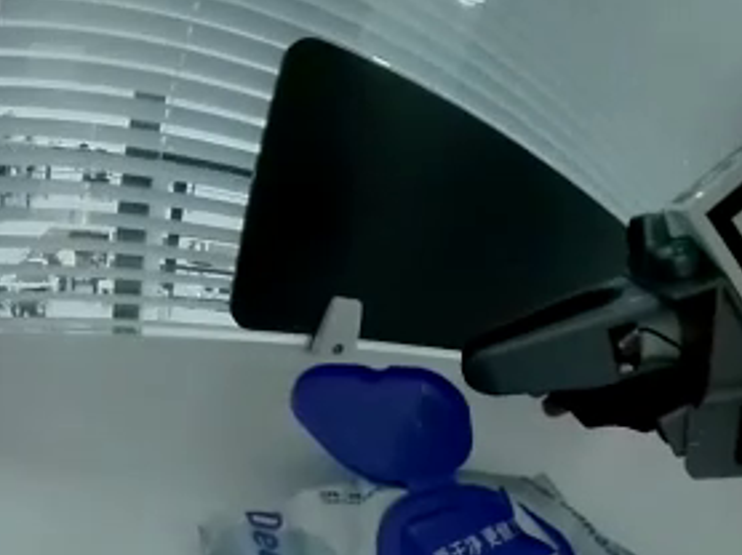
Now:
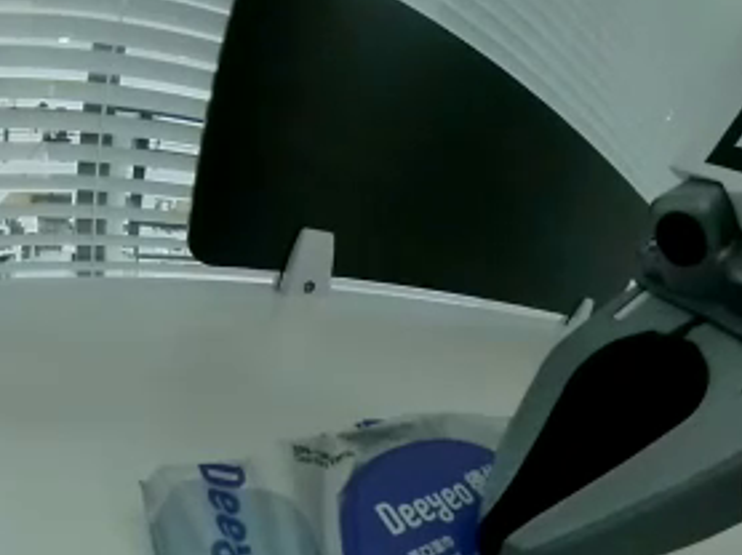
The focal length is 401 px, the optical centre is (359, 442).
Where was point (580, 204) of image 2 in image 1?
[594, 266]
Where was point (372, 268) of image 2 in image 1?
[395, 331]
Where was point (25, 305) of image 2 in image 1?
[84, 360]
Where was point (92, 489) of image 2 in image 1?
[152, 532]
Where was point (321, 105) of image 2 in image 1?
[352, 187]
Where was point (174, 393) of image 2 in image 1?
[220, 450]
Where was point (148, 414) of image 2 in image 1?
[198, 469]
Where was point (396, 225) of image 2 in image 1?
[419, 293]
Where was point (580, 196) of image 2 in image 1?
[594, 258]
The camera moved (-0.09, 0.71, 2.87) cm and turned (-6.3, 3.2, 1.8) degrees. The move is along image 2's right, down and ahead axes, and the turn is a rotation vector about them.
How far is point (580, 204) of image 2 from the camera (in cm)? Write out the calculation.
Same point in image 1: (594, 266)
Lens distortion: too large to triangulate
Estimated depth ≈ 46.4 cm
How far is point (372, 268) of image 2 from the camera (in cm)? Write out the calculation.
Same point in image 1: (395, 331)
Lens distortion: too large to triangulate
Estimated depth ≈ 37.2 cm
